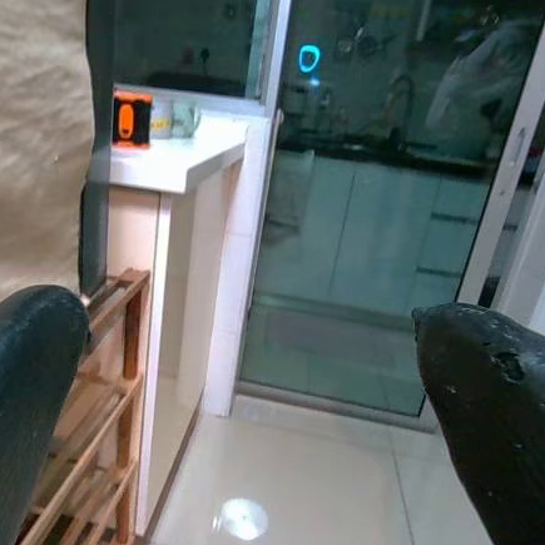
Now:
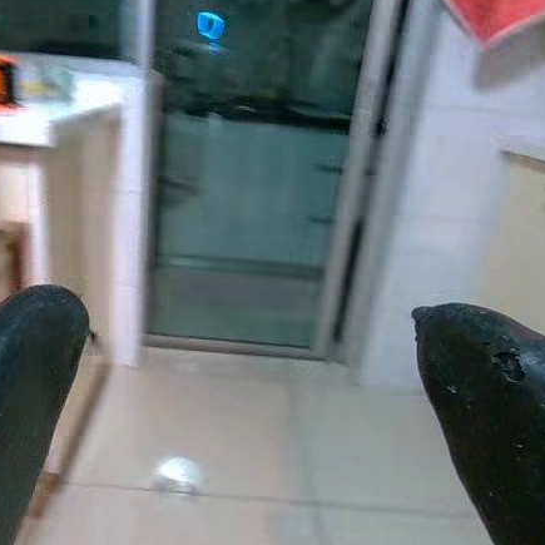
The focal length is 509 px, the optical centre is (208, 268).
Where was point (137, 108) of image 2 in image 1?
[256, 147]
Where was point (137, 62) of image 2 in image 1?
[264, 101]
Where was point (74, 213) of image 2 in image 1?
[191, 259]
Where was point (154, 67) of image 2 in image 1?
[279, 106]
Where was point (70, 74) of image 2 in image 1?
[194, 109]
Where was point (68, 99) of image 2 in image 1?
[190, 137]
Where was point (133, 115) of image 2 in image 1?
[251, 154]
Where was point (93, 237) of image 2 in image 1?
[203, 282]
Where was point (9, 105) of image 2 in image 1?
[135, 143]
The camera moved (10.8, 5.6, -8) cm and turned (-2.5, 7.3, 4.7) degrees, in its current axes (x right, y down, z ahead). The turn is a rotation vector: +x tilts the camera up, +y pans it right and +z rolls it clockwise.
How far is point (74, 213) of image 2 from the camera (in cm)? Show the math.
In image 1: (191, 259)
Lens distortion: small
Without the rotation = (191, 259) rotated by (2.5, -7.3, -4.7) degrees = (124, 241)
Disparity in x = 124 - 74 = 50 px
Pixels from centre = 124 - 208 = -84 px
Depth = (focal length * move right - pixels from centre * move ahead) / disparity = (509 * 10.8 - (-84) * (-8)) / 50 = (5497.2 - 672) / 50 = 4825.2 / 50 = 96.5 cm
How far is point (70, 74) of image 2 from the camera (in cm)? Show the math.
In image 1: (194, 109)
Lens distortion: small
Without the rotation = (194, 109) rotated by (2.5, -7.3, -4.7) degrees = (114, 86)
Disparity in x = 114 - 70 = 44 px
Pixels from centre = 114 - 208 = -94 px
Depth = (focal length * move right - pixels from centre * move ahead) / disparity = (509 * 10.8 - (-94) * (-8)) / 44 = (5497.2 - 752) / 44 = 4745.2 / 44 = 107.8 cm
